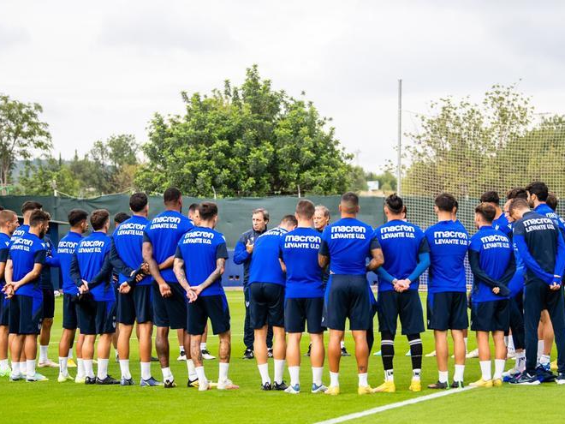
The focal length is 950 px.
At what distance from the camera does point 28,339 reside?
38.9 ft

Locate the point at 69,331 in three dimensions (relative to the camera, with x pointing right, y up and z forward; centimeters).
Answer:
(-266, -149, 1188)

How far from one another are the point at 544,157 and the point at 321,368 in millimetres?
26236

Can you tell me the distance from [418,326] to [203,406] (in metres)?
2.58

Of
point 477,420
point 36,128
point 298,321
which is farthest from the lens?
point 36,128

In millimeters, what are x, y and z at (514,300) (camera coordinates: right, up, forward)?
(2898, -1099, 11904)

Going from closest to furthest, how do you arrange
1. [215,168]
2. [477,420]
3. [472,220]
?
1. [477,420]
2. [472,220]
3. [215,168]

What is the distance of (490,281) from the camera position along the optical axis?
425 inches

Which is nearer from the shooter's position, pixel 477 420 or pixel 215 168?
pixel 477 420

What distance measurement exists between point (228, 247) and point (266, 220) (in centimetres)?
1848

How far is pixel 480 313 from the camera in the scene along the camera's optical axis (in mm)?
10890

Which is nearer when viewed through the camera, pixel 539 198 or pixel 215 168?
pixel 539 198

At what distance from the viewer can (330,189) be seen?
47088mm

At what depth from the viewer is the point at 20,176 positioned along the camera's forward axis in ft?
244

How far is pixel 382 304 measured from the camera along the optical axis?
10668 millimetres

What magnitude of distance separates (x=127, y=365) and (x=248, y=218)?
2097 centimetres

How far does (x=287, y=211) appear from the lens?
32.3 meters

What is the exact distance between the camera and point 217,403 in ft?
32.1

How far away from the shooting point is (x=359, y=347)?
1024cm

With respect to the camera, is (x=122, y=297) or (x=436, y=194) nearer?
(x=122, y=297)

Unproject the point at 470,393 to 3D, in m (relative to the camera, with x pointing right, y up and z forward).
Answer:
(2.00, -1.93, 10.15)

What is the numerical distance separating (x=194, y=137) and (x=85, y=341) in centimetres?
3519

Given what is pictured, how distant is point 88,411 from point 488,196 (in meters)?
5.80
